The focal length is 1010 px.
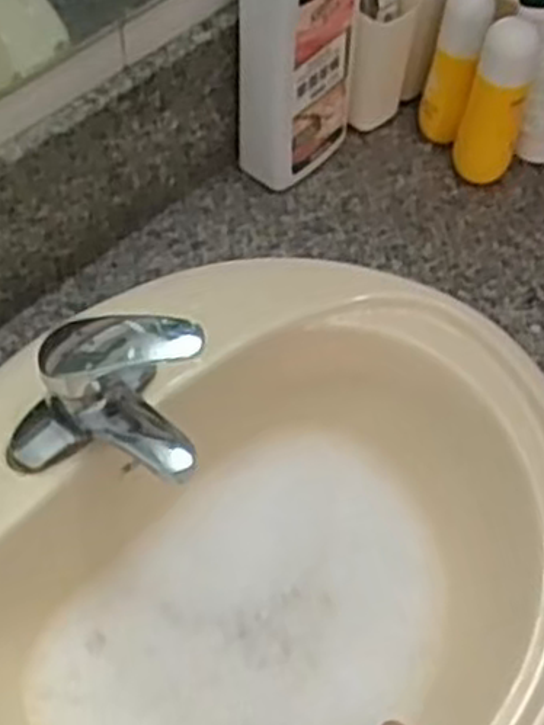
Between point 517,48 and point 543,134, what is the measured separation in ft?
0.37

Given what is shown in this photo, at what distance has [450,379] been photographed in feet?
2.50

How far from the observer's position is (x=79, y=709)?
0.72 metres

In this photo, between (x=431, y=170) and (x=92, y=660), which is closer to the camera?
(x=92, y=660)

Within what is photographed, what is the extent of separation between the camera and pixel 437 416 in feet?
2.53

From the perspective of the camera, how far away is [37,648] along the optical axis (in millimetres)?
736

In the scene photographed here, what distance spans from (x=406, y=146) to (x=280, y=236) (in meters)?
0.16

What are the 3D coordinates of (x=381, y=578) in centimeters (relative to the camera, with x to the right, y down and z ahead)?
(8.5, 16.7, 77.4)

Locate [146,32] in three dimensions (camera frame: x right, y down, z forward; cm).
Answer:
(-9.0, -23.5, 72.4)

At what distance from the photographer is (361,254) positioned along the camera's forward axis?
33.06 inches

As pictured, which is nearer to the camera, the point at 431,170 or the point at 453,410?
the point at 453,410

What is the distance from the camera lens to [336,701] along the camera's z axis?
732 millimetres

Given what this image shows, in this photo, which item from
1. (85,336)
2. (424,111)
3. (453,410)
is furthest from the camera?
(424,111)

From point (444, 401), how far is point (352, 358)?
7.8 cm

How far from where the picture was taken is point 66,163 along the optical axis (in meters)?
0.72

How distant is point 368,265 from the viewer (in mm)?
835

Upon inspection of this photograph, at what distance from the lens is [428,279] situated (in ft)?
2.72

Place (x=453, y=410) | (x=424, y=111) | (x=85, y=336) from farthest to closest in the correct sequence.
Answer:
(x=424, y=111), (x=453, y=410), (x=85, y=336)

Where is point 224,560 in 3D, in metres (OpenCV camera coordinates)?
(-0.037, 0.156, 0.789)

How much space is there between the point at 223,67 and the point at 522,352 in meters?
0.32

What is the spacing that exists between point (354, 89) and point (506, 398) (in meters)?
0.31

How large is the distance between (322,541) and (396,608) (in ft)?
0.25

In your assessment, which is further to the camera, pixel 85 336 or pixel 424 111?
pixel 424 111
